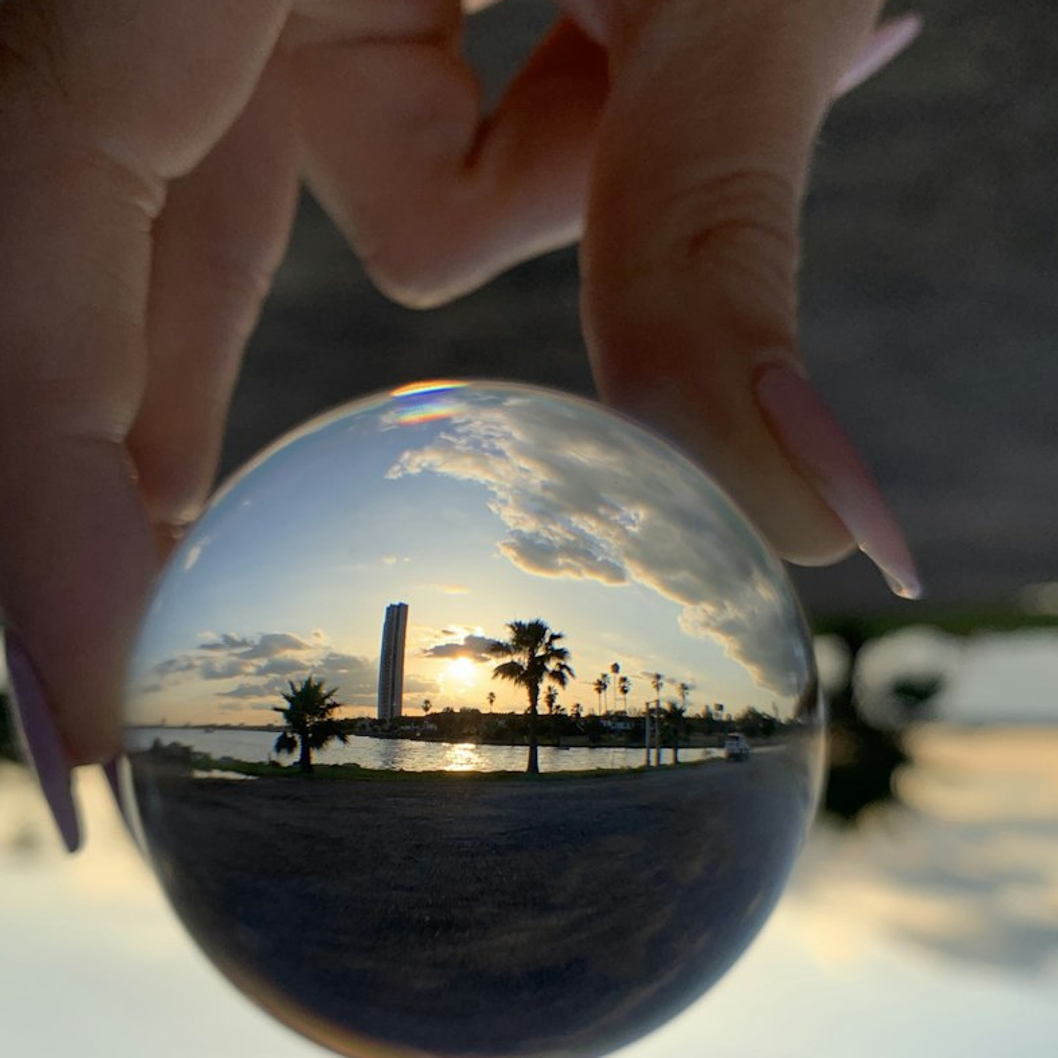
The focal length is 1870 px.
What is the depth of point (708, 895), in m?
0.180
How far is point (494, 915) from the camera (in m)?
0.169
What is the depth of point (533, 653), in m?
0.165
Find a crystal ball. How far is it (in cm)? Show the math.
Position in the image: (473, 732)
Edge pixels: (144, 625), (801, 840)
Apparent size = sqrt((801 - 144)**2 + (840 - 625)**2) = 691 px
Actual size ~ 6.4 cm
Depth = focal length * actual size / apparent size = 1870 * 6.4 / 691 = 17.3 cm
